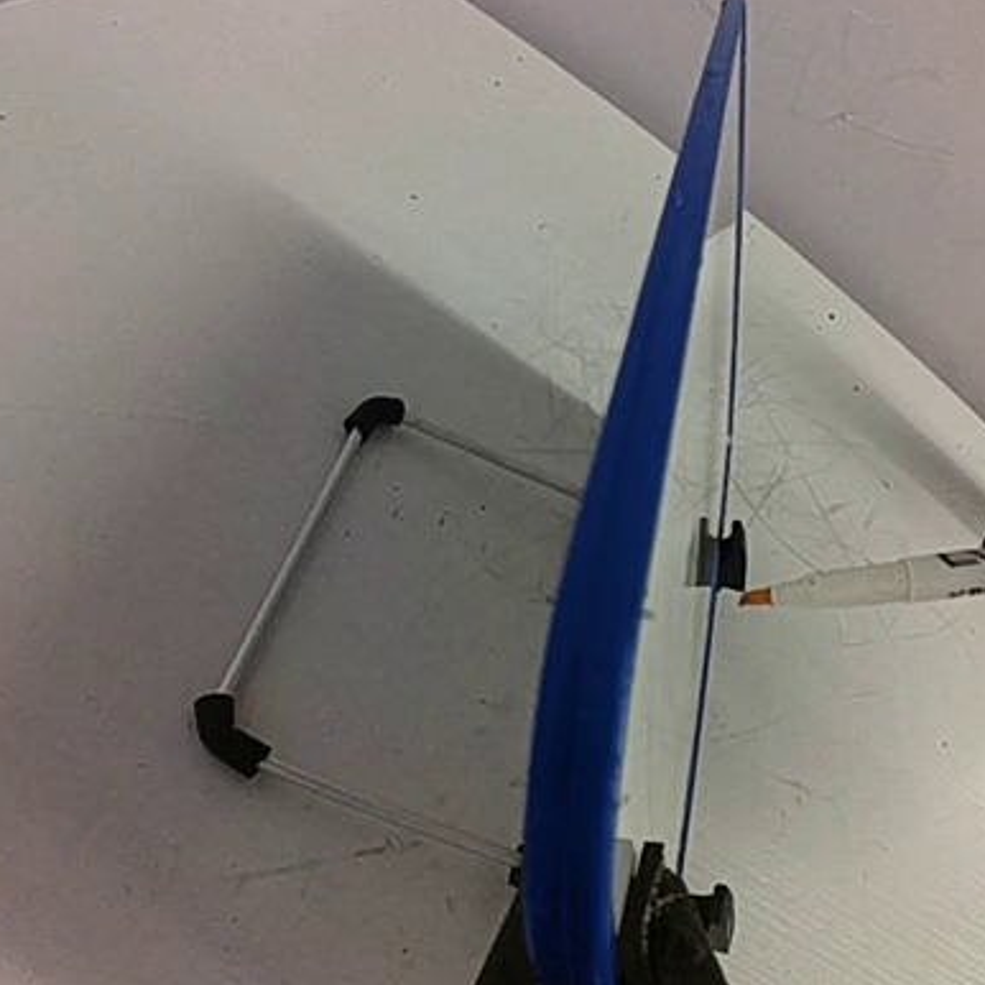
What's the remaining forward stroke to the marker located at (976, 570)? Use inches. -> Approx. 3.2 inches.
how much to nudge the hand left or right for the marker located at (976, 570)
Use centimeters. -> Close to 7.6 centimeters right.
